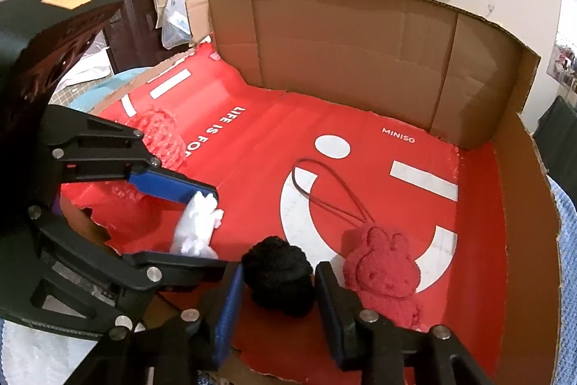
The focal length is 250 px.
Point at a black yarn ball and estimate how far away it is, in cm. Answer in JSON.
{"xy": [279, 281], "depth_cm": 10.6}
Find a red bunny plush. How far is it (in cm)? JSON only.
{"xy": [383, 272], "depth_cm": 10.8}
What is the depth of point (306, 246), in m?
0.153
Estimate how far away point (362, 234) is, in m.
0.132
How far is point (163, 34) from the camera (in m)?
0.921
